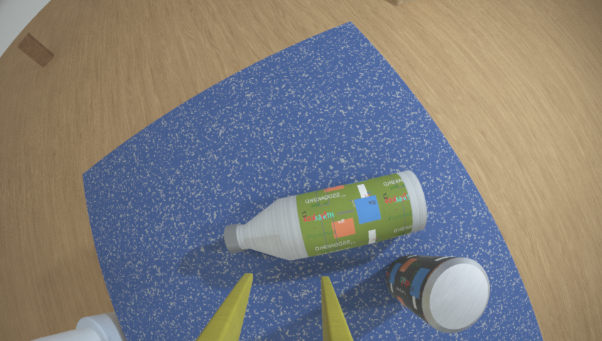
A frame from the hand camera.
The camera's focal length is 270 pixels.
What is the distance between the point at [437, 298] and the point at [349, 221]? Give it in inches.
4.2
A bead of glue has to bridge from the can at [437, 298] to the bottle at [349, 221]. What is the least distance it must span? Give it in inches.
0.9
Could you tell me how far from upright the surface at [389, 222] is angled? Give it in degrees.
58
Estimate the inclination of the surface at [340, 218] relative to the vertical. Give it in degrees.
84
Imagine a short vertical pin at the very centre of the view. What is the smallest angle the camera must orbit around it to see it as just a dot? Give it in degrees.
18
